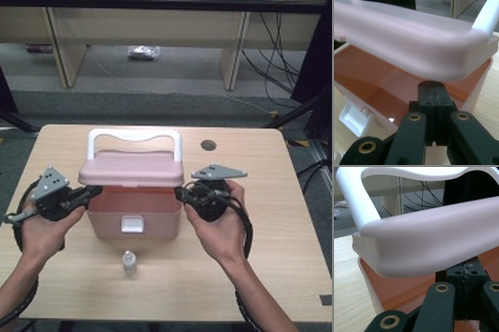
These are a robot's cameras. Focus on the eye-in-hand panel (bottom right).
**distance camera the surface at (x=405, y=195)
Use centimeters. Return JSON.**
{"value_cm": 219.1}

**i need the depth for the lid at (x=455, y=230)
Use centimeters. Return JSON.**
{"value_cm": 8.1}

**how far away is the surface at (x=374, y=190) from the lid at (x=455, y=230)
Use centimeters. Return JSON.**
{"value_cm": 161.9}

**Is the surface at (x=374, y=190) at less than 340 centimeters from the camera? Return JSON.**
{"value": true}

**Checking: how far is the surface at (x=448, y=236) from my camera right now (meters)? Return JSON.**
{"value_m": 0.080}

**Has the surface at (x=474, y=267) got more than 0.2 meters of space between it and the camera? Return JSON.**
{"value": false}

